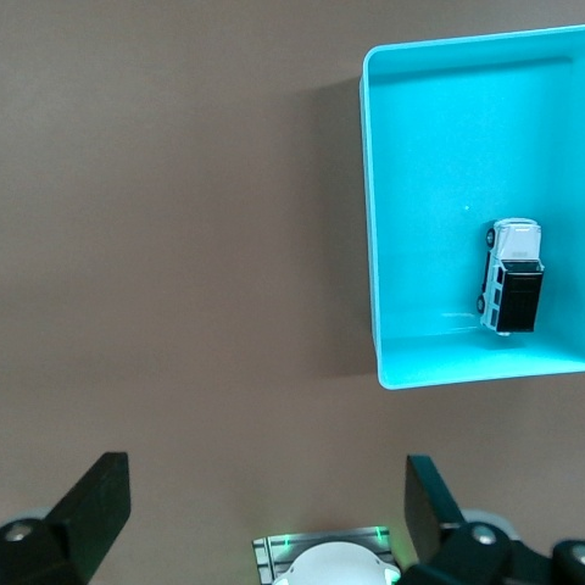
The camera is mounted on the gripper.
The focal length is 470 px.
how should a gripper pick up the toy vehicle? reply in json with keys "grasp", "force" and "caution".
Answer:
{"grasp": "come down from above and pinch it across its narrow sides", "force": "gentle but firm", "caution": "avoid bumping the bin walls and watch that it doesn't roll on its wheels"}
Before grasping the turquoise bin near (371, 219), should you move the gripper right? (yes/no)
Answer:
yes
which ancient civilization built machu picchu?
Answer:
the inca
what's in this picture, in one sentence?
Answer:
it's a top-down view of a blue plastic bin holding a small white and black toy car on a brownish surface, with dark gripper fingers at the bottom edge.
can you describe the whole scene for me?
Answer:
a bright blue plastic bin sits on a plain brownish surface, with a small white and black toy car inside it near the bottom. the rest of the surface is mostly empty. along the lower edge you can see two dark gripper fingers and a rounded white part between them with some green light near it.
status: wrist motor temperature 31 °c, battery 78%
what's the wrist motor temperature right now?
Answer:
the wrist motor is at 31 °c.
